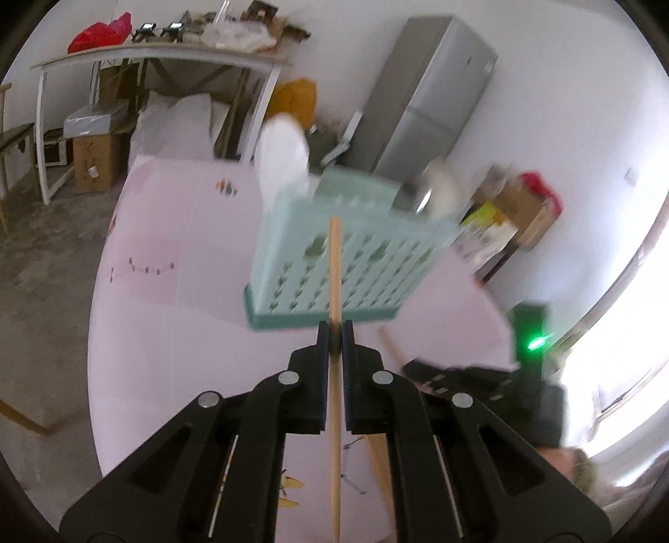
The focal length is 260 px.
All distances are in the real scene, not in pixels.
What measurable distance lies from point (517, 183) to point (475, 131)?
807 mm

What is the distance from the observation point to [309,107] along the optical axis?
5.139 feet

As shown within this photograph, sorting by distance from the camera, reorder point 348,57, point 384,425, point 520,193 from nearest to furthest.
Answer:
1. point 384,425
2. point 520,193
3. point 348,57

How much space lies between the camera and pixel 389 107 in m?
1.664

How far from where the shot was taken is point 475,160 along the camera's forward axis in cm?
169.8

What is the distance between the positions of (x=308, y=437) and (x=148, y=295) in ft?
0.649

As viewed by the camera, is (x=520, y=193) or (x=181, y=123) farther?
(x=520, y=193)

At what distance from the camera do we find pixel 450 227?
0.221 meters

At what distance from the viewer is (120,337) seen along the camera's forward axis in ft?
0.524

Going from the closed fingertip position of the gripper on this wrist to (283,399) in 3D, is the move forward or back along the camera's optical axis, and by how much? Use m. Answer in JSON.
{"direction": "back", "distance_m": 0.059}

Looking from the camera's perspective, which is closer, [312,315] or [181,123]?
[312,315]

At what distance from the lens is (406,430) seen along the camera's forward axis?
0.184ft

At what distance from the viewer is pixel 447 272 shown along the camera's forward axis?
48.1 cm

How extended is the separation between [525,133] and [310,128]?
158.5 cm

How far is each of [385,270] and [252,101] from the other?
5.479 feet

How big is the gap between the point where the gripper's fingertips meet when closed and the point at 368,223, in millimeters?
85

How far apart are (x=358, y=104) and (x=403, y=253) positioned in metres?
2.204

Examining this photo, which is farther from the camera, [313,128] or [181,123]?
[313,128]

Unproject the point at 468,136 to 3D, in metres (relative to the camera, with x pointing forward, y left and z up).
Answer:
(1.732, -1.095, 1.075)

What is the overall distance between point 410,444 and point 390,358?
0.233 meters

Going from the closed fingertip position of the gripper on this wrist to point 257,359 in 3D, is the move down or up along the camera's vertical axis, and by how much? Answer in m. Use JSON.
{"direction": "down", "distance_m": 0.048}

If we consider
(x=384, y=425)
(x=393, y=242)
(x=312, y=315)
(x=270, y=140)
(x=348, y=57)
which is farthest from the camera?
(x=348, y=57)

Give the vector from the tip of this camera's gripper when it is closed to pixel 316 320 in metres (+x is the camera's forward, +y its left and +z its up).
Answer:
(0.123, 0.019, -0.020)

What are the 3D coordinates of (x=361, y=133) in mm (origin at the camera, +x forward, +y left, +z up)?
(1972, -216, 1129)

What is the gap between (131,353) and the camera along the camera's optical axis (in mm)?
156

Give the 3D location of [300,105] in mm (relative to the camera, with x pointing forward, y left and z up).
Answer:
(1476, 236, 1086)

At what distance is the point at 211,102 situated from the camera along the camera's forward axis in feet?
3.611
